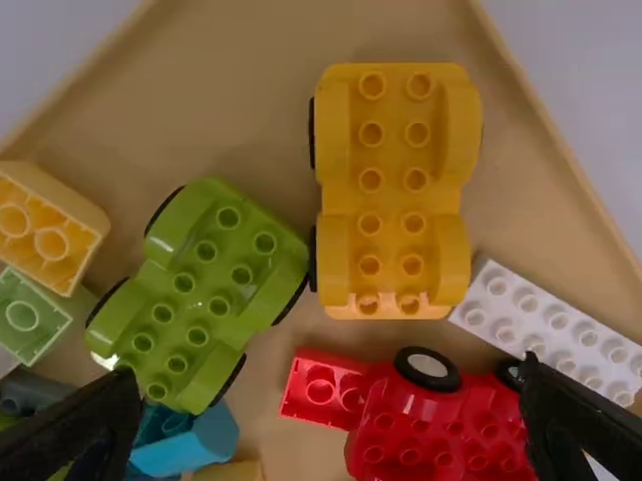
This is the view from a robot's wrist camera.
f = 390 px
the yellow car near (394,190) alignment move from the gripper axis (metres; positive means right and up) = (0.02, 0.03)
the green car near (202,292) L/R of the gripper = left
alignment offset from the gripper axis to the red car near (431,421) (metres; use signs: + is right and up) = (0.04, -0.05)
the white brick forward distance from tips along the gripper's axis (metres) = 0.07
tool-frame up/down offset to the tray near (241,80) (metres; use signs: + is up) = 0.06
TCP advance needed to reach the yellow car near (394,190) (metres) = 0.07
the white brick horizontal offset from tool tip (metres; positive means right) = 0.10
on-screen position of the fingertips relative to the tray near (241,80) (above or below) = below
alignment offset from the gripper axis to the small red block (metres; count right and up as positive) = (0.00, -0.06)
